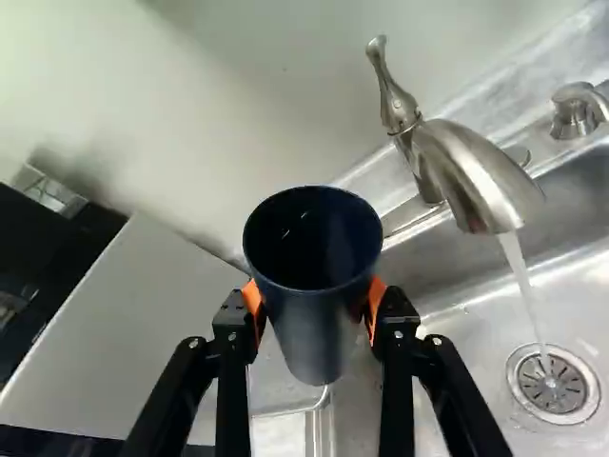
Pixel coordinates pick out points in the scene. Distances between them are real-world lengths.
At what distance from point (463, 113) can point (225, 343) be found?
47.4 cm

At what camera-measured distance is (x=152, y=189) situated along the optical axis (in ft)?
1.62

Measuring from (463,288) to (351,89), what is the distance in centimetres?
42.9

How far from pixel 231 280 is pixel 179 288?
0.423 ft

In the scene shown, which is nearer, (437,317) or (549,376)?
(549,376)

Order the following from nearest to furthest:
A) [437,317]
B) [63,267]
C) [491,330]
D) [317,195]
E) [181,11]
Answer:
[317,195] < [181,11] < [63,267] < [491,330] < [437,317]

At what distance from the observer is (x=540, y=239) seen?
0.38 meters

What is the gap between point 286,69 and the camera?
352 mm

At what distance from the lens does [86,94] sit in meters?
0.36

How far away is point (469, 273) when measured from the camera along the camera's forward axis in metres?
0.44

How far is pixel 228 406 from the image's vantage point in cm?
9.1

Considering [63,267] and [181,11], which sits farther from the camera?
[63,267]

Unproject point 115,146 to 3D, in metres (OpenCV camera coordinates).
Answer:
(-0.375, -0.174, 0.427)

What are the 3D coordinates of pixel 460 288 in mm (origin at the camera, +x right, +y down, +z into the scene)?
(297, 102, 457)

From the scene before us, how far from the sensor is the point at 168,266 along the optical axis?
17.68 inches

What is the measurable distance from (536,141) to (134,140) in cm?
68.1

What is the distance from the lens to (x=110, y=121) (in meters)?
0.40

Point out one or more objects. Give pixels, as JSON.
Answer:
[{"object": "dark cup", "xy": [315, 328]}]
